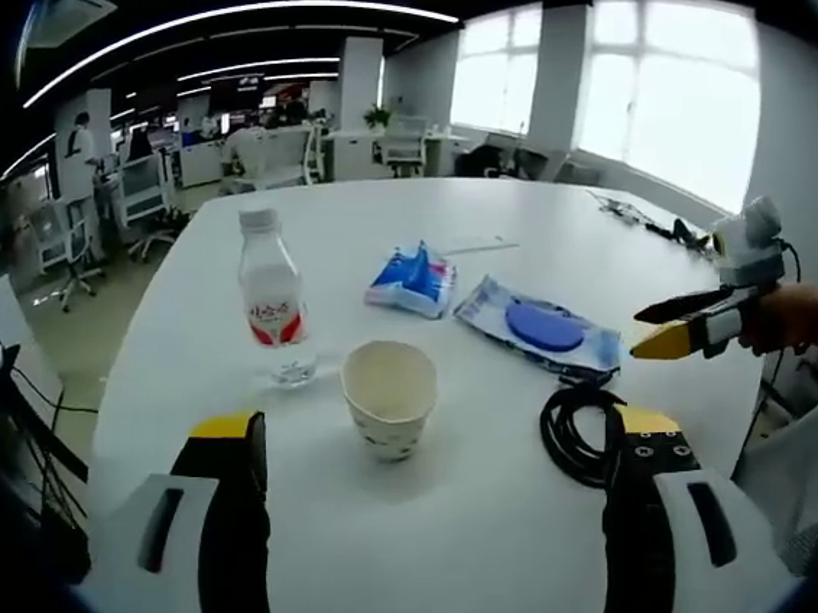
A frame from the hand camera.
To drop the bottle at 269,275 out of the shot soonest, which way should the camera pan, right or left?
Right
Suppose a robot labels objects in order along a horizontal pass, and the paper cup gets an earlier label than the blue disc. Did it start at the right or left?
Left
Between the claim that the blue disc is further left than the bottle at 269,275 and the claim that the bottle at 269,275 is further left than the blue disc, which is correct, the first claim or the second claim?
The second claim
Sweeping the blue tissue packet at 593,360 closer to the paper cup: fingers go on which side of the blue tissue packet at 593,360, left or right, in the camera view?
Right
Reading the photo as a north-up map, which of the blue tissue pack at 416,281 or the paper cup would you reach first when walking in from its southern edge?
The paper cup
